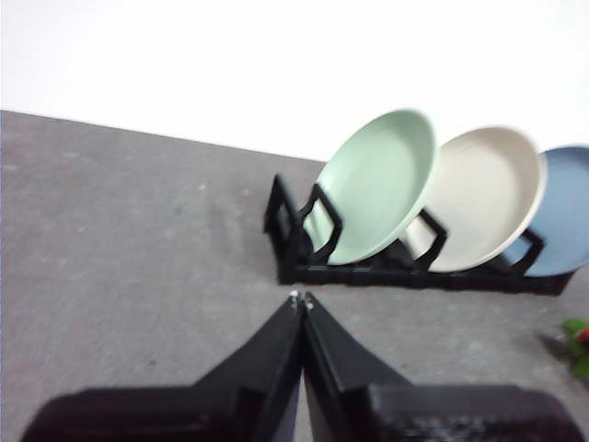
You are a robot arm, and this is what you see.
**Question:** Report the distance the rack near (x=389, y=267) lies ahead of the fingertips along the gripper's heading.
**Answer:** ~33.7 cm

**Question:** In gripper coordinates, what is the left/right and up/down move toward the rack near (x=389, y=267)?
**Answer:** 10.6 cm to the right, 15.6 cm down

